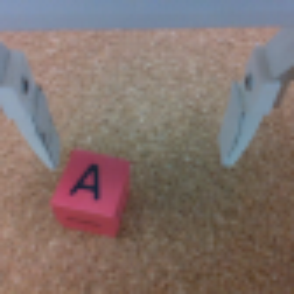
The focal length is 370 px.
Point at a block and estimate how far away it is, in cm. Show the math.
Pixel: (92, 194)
Endpoints: (60, 184), (124, 200)
Size in pixels = √((124 - 60)² + (200 - 184)²) = 66 px
True size ≈ 3.6 cm
Distance from the camera = focal length · true size / size in pixels = 370 · 3.6 / 66 = 20.2 cm
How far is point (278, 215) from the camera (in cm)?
22.7
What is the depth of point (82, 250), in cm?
21.3
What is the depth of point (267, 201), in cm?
23.2
